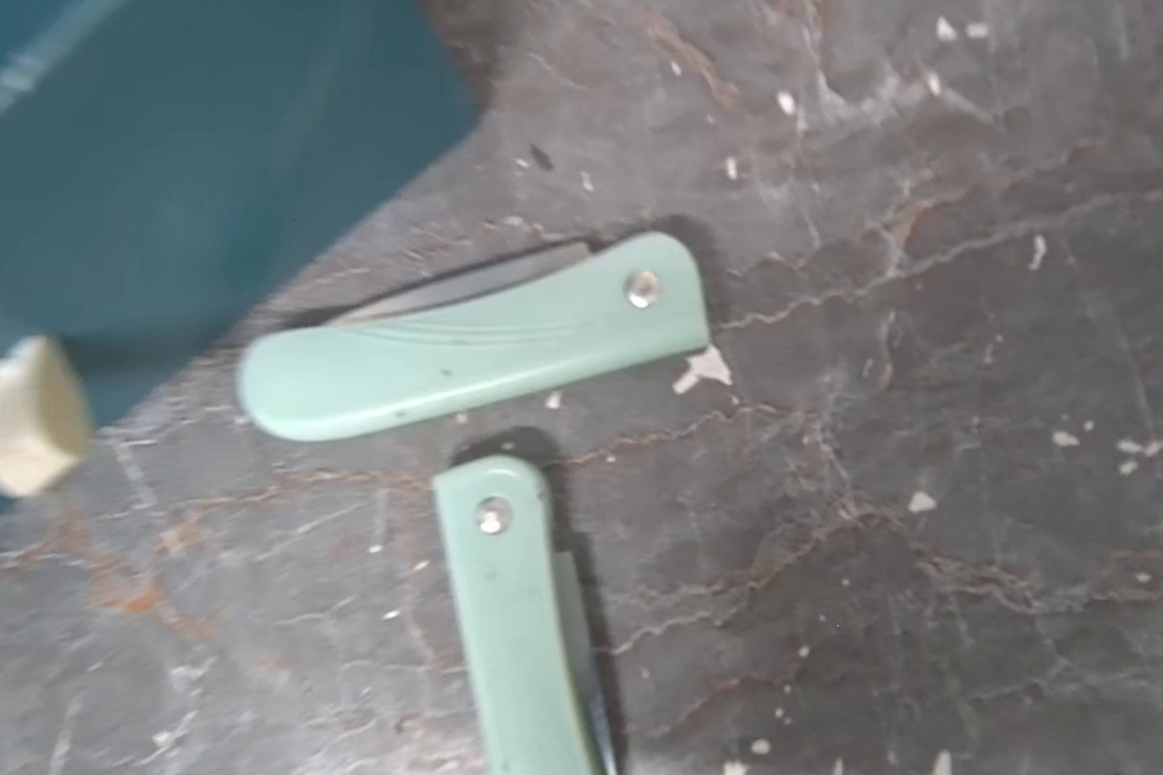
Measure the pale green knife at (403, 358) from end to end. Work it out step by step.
Real size ≈ 9.6 cm
Endpoints: (242, 402), (699, 278)
Apparent size = sqrt((699 - 242)^2 + (402 - 278)^2) = 474 px
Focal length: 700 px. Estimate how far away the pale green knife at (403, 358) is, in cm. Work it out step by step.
Distance = focal length * real size / apparent size = 700 * 9.6 / 474 = 14.2 cm
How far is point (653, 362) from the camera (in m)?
0.141
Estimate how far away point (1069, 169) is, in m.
0.129
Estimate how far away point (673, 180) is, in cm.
14.2
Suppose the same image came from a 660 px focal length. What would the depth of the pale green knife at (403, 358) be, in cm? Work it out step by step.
Distance = focal length * real size / apparent size = 660 * 9.6 / 474 = 13.4 cm
